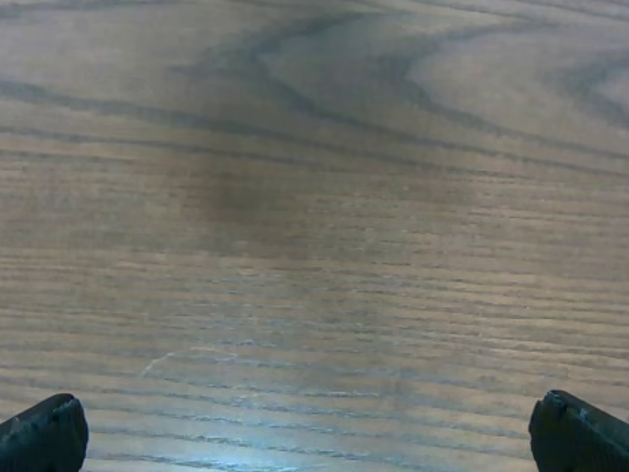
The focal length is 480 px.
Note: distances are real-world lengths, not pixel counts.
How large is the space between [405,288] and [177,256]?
12.4 cm

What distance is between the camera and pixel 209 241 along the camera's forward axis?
10.22 inches

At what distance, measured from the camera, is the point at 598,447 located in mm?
73

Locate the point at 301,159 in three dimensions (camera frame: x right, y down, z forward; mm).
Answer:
(-7, -42, 270)

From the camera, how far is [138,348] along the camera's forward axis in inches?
9.77

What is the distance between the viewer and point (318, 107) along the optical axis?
275 mm

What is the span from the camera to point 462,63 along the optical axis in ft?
0.94

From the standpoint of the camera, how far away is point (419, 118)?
0.28 meters

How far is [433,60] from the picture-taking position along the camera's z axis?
0.28m

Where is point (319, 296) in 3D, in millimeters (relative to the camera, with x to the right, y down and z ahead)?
(3, 32, 258)

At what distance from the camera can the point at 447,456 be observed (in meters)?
0.25

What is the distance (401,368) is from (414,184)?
10.1 centimetres

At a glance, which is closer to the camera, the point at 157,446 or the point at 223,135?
the point at 157,446

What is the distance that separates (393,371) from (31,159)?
227 millimetres

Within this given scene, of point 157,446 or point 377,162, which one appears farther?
point 377,162

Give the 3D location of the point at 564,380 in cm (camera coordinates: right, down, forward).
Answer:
(13.6, 7.9, 25.9)

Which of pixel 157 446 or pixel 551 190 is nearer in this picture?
pixel 157 446

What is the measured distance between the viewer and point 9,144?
10.28 inches

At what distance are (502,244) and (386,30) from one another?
14.1 centimetres

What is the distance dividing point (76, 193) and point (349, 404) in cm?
18.4

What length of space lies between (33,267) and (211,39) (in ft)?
0.52
